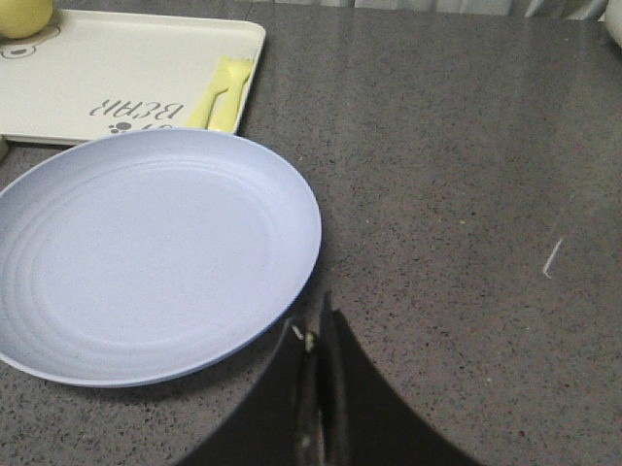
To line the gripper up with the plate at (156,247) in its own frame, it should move 11.2 cm to the left and 6.6 cm down.
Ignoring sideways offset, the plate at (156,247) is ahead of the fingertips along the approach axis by 21.4 cm.
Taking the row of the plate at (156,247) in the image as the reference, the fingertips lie below it.
